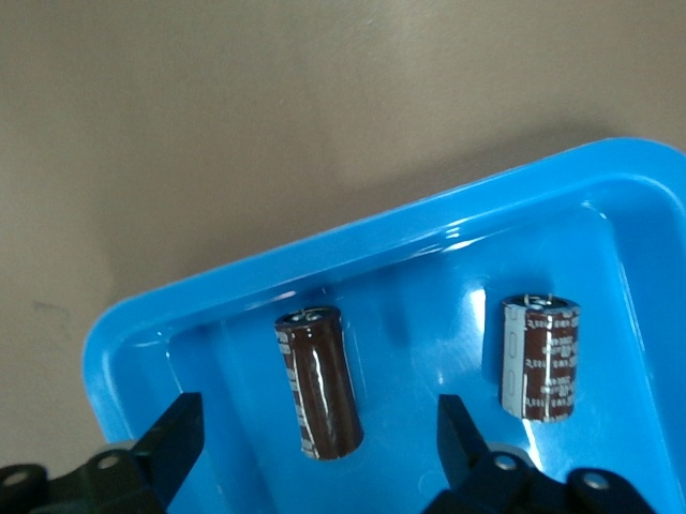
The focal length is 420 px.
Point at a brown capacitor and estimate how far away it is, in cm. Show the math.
Location: (308, 332)
Edge pixels: (292, 389), (348, 378)
Apparent size = sqrt((348 - 292)^2 + (389 - 378)^2) = 57 px
True size: about 2.4 cm
Depth = focal length * true size / apparent size = 420 * 2.4 / 57 = 17.7 cm
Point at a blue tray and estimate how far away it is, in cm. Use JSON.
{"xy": [582, 225], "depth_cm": 17.7}
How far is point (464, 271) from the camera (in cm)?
18.5
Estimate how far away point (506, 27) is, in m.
0.172
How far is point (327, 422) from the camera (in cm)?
17.3
